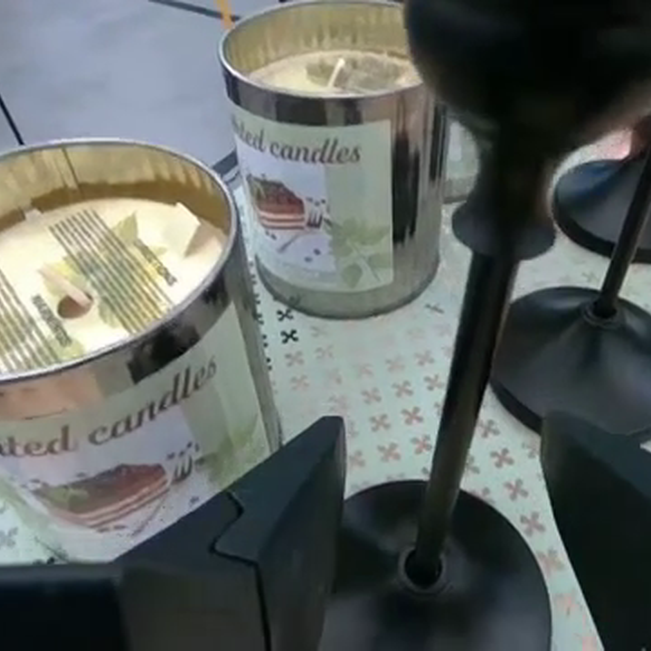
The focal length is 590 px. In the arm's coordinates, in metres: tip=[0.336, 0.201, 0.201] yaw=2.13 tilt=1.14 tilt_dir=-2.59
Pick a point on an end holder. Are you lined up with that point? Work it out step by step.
End holder: at (462, 362)
Where the gripper would land if lowered straight down: (425, 544)
Error right in the image: about 0.002 m
Error up in the image: about -0.007 m, after correcting for the viewing angle (in raw pixels, the point is above the landing spot)
Image right, in the arm's axes = (cos(yaw), sin(yaw)) = (cos(2.13), sin(2.13)) = (-0.531, 0.848)
Image up, in the arm's axes = (-sin(yaw), cos(yaw)) = (-0.848, -0.531)
Move = error right * image right + error up * image up = 0.002 * (-0.531, 0.848) + (-0.007) * (-0.848, -0.531) = (0.005, 0.005) m
New position = tip + move = (0.336, 0.201) + (0.005, 0.005) = (0.341, 0.206) m
Distance to move = sqrt(0.005^2 + 0.005^2) = 0.007 m
Lined up (within 0.02 m)? 0.007 < 0.02, so yes
